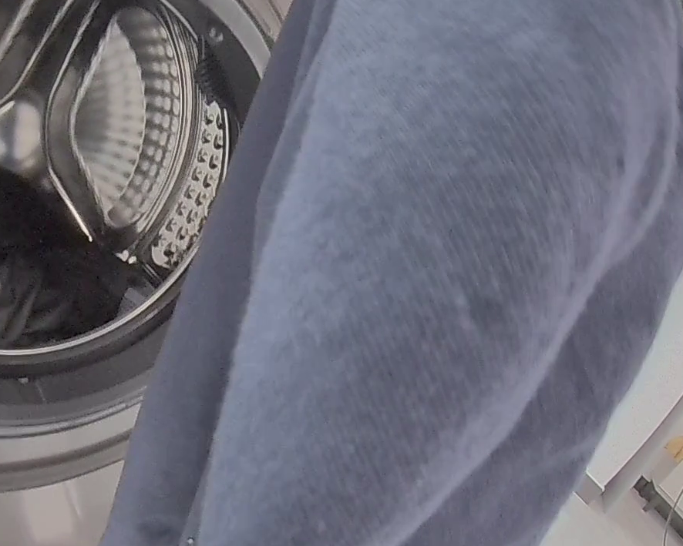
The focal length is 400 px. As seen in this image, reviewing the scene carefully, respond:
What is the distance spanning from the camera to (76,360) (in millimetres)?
279

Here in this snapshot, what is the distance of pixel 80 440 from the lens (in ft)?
0.838

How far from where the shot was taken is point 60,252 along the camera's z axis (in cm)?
39.1

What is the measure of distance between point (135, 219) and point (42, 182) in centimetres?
16.4

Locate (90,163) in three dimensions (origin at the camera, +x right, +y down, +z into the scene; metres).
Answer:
(-0.301, -0.151, 0.433)

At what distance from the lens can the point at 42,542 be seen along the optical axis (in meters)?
0.269

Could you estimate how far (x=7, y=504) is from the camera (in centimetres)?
21.5

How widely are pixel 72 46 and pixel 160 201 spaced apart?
250 mm

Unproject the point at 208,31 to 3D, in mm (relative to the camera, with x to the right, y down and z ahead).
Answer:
(-68, -147, 216)

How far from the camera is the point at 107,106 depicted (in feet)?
1.399

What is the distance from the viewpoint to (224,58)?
0.784 ft

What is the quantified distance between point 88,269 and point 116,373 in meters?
0.198

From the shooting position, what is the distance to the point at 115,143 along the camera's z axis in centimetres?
45.6

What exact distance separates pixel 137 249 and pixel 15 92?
11.34 inches

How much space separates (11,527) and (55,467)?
0.093 meters

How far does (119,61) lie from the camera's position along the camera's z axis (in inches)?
16.45

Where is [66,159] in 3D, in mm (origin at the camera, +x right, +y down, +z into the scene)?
(-311, -150, 397)

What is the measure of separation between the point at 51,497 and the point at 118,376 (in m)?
0.141
